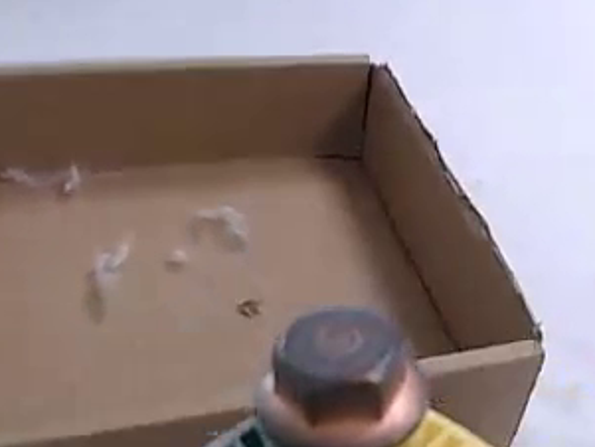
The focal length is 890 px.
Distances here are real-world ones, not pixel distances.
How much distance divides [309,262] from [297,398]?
19.2 centimetres

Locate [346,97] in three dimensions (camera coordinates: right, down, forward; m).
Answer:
(0.018, -0.046, 0.330)

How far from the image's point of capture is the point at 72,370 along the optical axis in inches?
10.06

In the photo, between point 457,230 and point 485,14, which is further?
point 485,14

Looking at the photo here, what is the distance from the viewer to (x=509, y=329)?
237mm

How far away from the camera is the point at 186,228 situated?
30.6 cm

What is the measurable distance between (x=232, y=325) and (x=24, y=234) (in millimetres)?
77

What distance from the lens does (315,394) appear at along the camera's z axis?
0.105 m

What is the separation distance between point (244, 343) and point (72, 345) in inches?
1.92

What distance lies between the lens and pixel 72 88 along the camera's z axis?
30.6cm

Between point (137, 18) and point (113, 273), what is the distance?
0.187 metres

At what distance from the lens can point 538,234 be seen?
0.330m

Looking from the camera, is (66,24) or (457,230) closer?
(457,230)

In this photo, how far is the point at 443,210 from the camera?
275 mm

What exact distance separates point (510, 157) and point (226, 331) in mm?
160

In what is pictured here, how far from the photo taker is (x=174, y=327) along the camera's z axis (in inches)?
10.66

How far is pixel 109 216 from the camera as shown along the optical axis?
0.307 m

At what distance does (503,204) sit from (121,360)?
161 millimetres

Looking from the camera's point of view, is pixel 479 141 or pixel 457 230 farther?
pixel 479 141

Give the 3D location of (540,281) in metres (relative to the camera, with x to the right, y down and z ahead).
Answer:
(0.086, 0.021, 0.309)

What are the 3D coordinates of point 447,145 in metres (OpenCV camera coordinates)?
(0.063, -0.033, 0.372)
